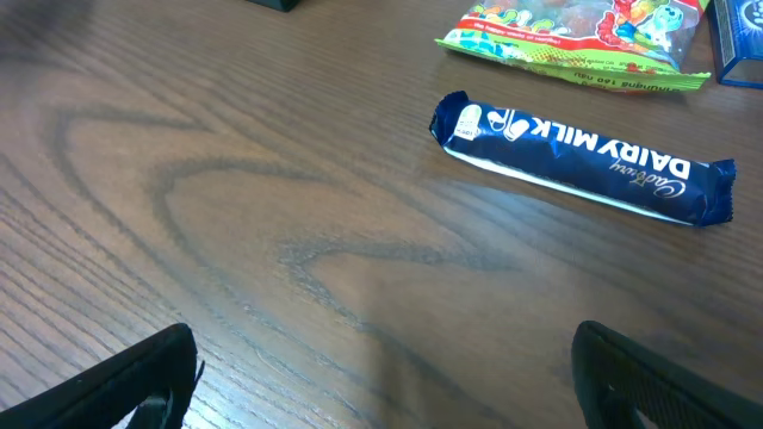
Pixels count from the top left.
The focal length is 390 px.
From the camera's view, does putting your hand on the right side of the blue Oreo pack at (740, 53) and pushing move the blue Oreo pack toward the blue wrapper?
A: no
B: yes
B

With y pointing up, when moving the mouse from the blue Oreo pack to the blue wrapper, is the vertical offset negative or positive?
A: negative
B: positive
A

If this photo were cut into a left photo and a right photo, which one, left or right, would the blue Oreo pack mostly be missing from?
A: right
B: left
B

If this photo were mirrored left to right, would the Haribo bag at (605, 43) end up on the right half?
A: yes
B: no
B

